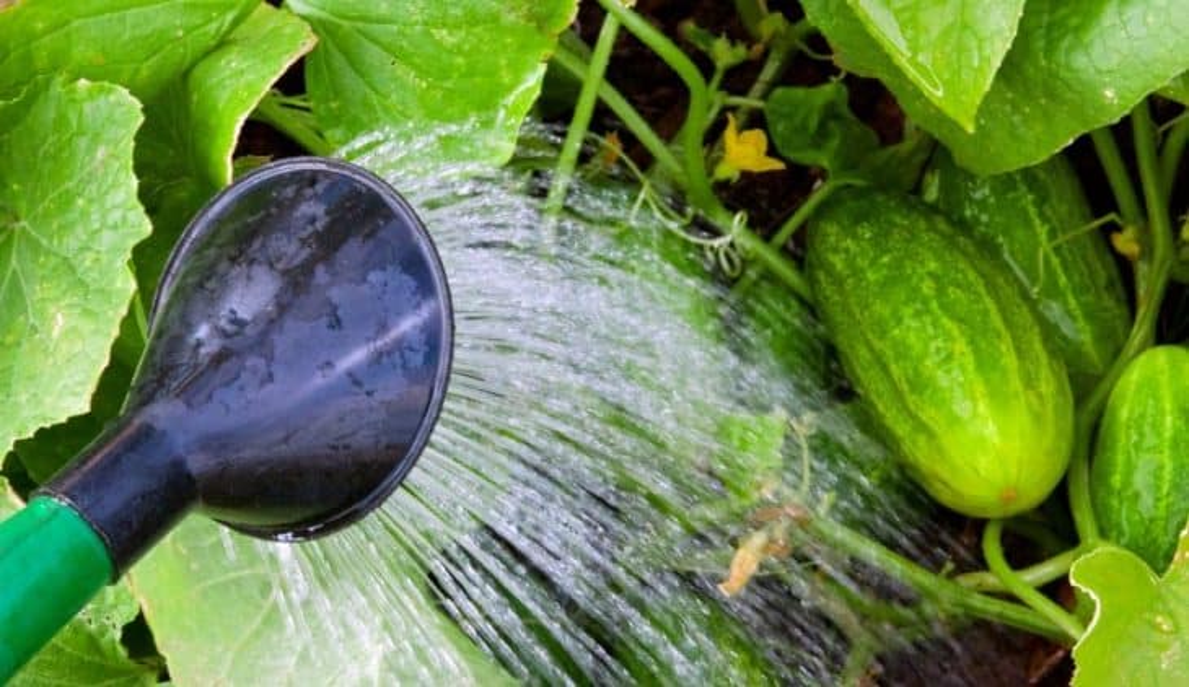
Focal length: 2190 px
Question: From this vantage point, how far off is the green vine seen at x=582, y=114?
A. 0.813 m
B. 1.760 m
Answer: A

Question: gripper aperture needed for the yellow cucumber flower seen at x=745, y=153 in m?
Answer: 0.024 m

Question: What size is the large green cucumber seen at x=943, y=352 along its longest edge?
A. 0.079 m
B. 0.133 m
Answer: B

Question: What's the length of the vector from the yellow cucumber flower seen at x=745, y=153 to the large green cucumber seen at x=943, y=352?
A. 0.117 m
B. 0.025 m
C. 0.054 m
Answer: A

Question: Hey, how wide's the large green cucumber seen at x=943, y=352?
A. 0.038 m
B. 0.070 m
Answer: B

Question: What's the depth of the yellow cucumber flower seen at x=745, y=153 in this frame?
A. 0.846 m
B. 0.388 m
Answer: A

